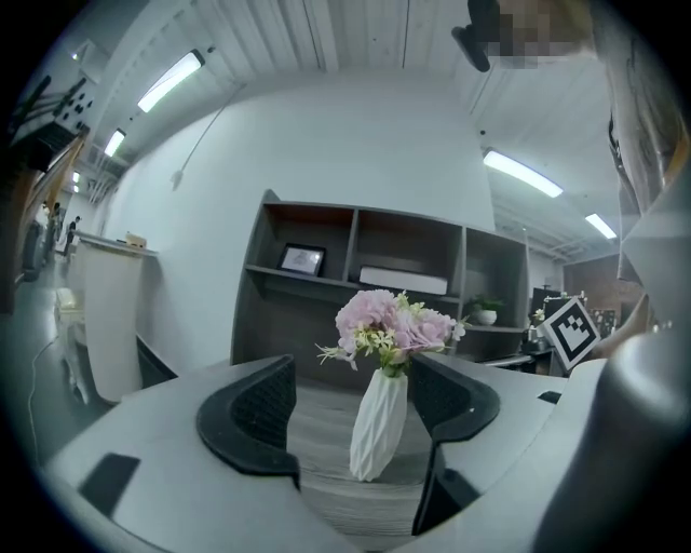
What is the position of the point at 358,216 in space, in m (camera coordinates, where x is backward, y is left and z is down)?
(-0.453, -0.030, -0.171)

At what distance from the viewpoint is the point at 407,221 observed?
1.468 ft

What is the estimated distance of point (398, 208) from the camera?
22.32 inches

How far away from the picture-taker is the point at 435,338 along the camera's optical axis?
16.0cm

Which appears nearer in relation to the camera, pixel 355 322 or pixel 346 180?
pixel 355 322

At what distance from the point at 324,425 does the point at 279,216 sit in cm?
64.5

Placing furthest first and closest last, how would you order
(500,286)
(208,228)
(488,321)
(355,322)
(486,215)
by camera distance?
(208,228) → (486,215) → (500,286) → (488,321) → (355,322)

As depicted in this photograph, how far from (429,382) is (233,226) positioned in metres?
0.843

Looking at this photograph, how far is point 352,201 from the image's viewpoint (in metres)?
0.592

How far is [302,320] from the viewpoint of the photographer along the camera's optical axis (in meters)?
0.530

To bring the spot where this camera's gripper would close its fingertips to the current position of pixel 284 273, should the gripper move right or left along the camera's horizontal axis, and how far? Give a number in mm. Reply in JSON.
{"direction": "left", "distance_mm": 183}

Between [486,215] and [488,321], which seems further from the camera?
[486,215]

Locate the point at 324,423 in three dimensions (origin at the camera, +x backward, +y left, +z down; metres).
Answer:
(-0.301, 0.057, 0.346)

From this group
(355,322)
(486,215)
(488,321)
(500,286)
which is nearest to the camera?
(355,322)

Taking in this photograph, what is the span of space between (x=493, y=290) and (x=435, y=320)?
0.515 meters

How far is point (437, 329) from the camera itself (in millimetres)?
169

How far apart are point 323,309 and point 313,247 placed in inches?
8.40

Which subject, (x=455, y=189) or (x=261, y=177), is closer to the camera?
(x=455, y=189)

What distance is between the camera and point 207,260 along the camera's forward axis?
2.048 feet

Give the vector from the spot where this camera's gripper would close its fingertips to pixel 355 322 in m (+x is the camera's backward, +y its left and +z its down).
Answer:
(-0.055, 0.001, -0.005)

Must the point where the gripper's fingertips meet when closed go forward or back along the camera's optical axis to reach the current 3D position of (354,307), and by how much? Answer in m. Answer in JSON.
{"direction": "forward", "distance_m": 0.066}

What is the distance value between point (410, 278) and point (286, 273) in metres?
0.321

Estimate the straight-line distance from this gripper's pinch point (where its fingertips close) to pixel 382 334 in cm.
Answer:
4.8

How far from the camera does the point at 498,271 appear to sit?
0.475m

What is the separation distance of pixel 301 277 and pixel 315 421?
0.362m

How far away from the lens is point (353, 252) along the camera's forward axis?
0.449 meters

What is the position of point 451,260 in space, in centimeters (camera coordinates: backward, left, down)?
(-44.4, -31.1, -4.5)
